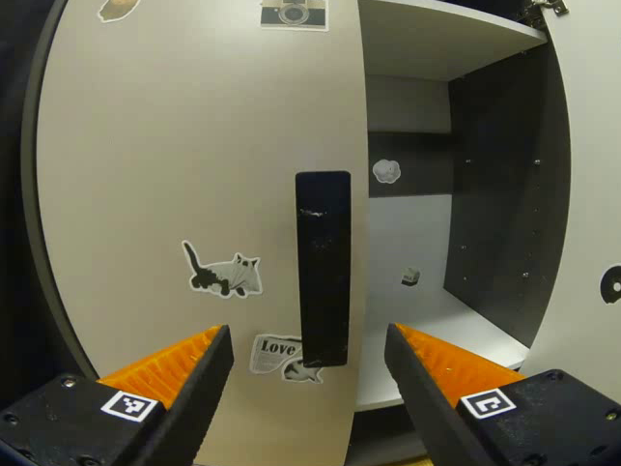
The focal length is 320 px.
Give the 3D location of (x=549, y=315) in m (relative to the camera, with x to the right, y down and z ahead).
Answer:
(0.287, 0.127, 0.283)

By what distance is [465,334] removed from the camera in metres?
0.394

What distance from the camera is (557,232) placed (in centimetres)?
27.4

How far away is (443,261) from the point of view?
0.550 meters

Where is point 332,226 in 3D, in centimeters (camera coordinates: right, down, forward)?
(1.2, -0.4, 16.1)

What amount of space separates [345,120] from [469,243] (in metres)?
0.392

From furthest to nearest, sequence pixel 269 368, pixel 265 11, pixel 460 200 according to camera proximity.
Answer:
pixel 460 200 > pixel 269 368 > pixel 265 11

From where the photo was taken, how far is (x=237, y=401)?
231 millimetres

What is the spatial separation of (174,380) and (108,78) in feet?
0.690

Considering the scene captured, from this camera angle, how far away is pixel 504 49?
0.899 feet

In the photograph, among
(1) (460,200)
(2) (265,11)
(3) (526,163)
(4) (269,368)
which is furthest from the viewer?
(1) (460,200)

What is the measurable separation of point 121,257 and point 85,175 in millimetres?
70

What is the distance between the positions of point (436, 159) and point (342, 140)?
1.249ft

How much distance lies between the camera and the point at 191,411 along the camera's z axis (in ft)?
0.272

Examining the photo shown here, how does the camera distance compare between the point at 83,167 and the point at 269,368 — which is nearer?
the point at 83,167

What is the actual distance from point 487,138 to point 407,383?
0.432 metres

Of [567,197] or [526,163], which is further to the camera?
[526,163]

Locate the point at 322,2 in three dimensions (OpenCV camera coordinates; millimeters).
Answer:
(9, -183, 161)

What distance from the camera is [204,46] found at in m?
0.161

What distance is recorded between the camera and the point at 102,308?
0.637 feet

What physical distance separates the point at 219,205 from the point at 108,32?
0.176 m

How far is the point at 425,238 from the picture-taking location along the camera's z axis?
1.751 ft

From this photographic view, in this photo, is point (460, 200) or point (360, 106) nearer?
point (360, 106)
